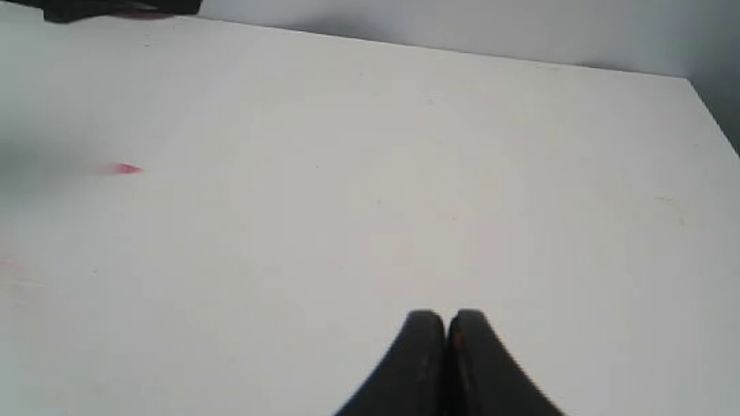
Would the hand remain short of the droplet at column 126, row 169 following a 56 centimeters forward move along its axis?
No
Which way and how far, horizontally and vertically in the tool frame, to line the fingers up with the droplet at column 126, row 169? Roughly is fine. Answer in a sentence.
The alignment correction needed for the droplet at column 126, row 169 in the end effector's frame is 21 centimeters left and 6 centimeters down.
